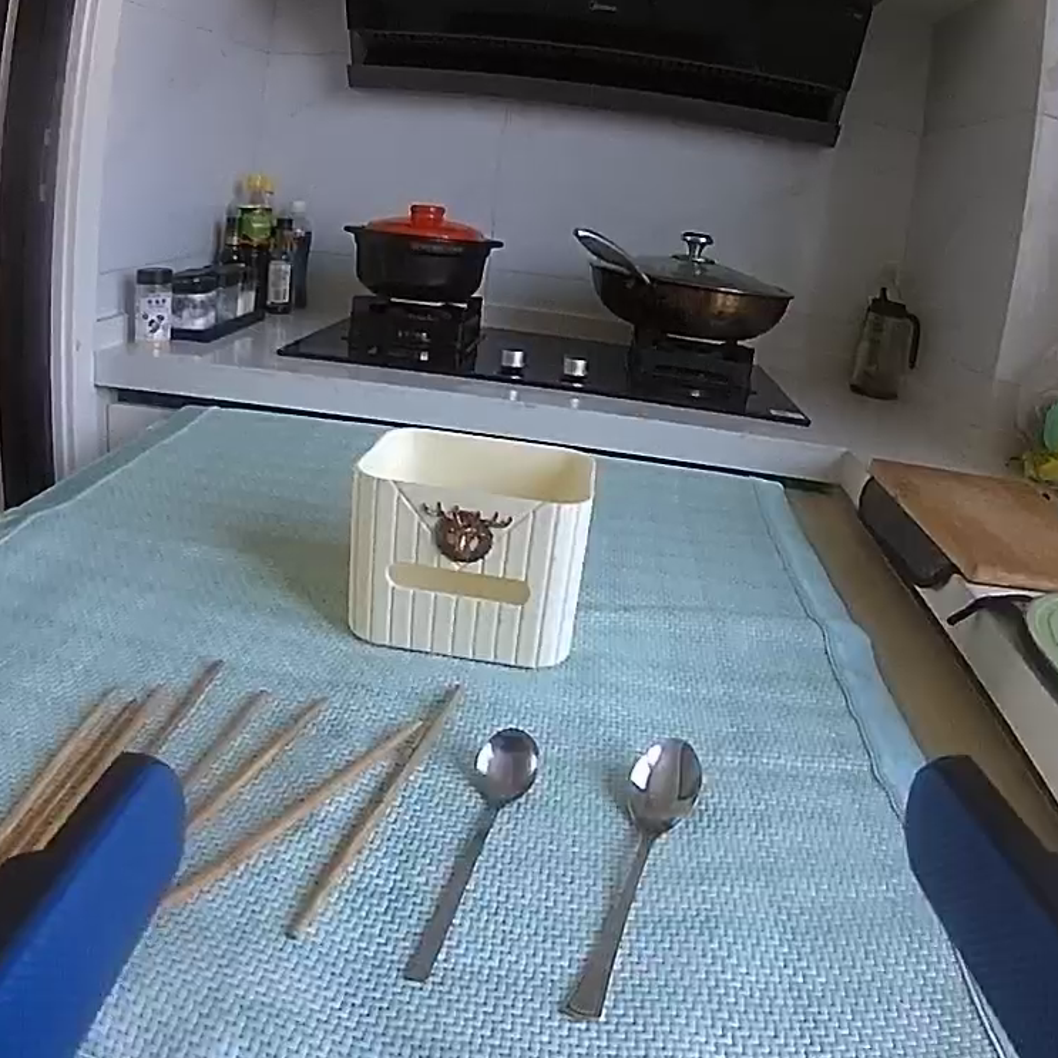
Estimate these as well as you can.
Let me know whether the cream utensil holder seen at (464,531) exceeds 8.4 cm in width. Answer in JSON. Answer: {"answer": true}
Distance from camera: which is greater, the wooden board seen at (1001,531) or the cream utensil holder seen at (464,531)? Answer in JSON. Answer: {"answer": "wooden board"}
